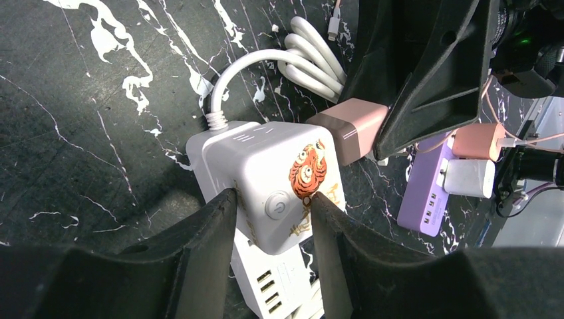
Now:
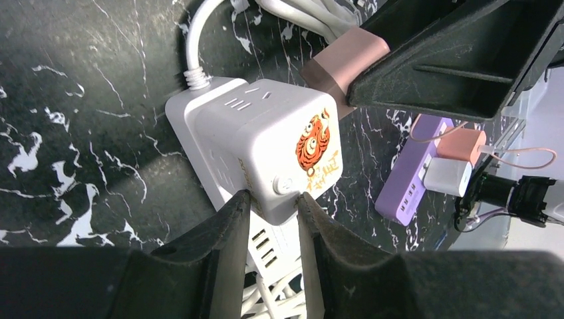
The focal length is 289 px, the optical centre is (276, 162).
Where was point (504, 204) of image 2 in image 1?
[550, 178]
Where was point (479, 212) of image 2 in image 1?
[526, 188]
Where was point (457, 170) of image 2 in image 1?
[477, 171]
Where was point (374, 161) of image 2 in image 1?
[385, 180]
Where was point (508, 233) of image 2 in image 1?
out of view
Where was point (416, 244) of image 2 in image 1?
[456, 243]
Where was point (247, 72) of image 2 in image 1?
hidden
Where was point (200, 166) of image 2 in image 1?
hidden
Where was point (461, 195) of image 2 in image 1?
[488, 196]
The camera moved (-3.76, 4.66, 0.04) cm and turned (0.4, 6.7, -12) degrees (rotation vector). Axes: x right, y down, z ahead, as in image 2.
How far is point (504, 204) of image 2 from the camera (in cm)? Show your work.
Match in image 1: (550, 178)
Lens distortion: small
With the camera's turn undone = (550, 178) rotated by (-0.4, -6.7, 12) degrees = (484, 227)
Disparity in y = 227 - 204 = 23 px
Pixels from centre = 227 - 162 = 65 px
Depth = (focal length * move down - pixels from centre * move ahead) / disparity = (289 * 4.66 - 65 * 0.04) / 23 = (1346.74 - 2.6) / 23 = 1344.14 / 23 = 58.4 cm
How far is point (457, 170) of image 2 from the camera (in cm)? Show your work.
Match in image 1: (477, 171)
Lens distortion: small
With the camera's turn undone = (477, 171) rotated by (-0.4, -6.7, 12) degrees = (425, 208)
Disparity in y = 208 - 170 = 38 px
Pixels from centre = 208 - 162 = 46 px
Depth = (focal length * move down - pixels from centre * move ahead) / disparity = (289 * 4.66 - 46 * 0.04) / 38 = (1346.74 - 1.84) / 38 = 1344.9 / 38 = 35.4 cm
